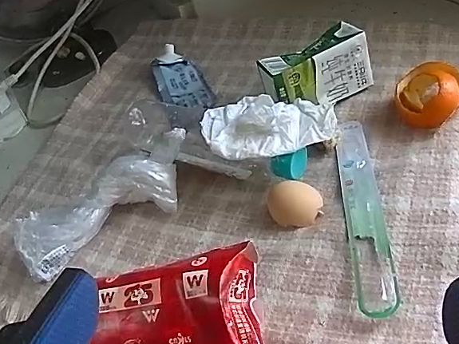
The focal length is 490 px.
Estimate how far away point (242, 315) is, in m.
0.298
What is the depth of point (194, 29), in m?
0.665
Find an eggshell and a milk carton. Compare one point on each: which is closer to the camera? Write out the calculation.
Eggshell: pixel (294, 204), depth ≈ 38.6 cm
Milk carton: pixel (318, 68), depth ≈ 46.3 cm
Comparison: 38.6 < 46.3
Answer: eggshell
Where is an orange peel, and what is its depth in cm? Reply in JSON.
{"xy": [430, 96], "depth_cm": 42.0}
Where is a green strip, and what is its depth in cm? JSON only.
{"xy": [366, 223], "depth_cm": 36.7}
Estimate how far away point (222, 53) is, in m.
0.617
